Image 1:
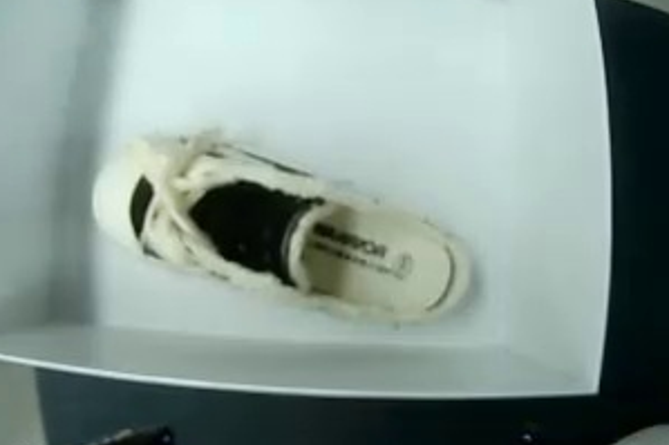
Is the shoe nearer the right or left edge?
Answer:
left
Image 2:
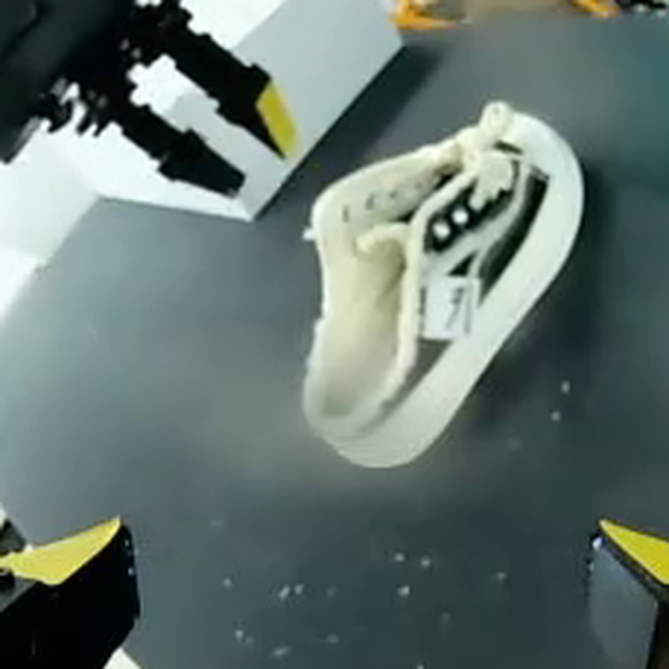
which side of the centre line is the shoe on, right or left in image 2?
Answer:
right
